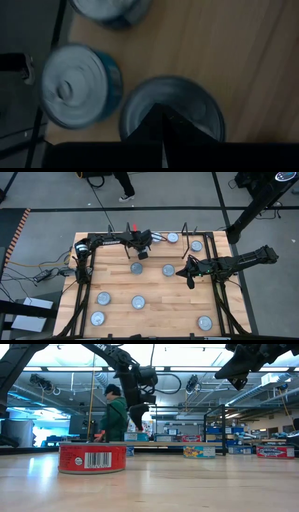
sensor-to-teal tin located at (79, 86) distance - 14.1 centimetres
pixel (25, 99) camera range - 121.2 centimetres
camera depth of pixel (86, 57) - 13.9 centimetres
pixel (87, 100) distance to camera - 13.8 centimetres
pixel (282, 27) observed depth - 15.7 centimetres
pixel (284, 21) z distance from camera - 15.6 centimetres
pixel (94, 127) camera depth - 17.6 centimetres
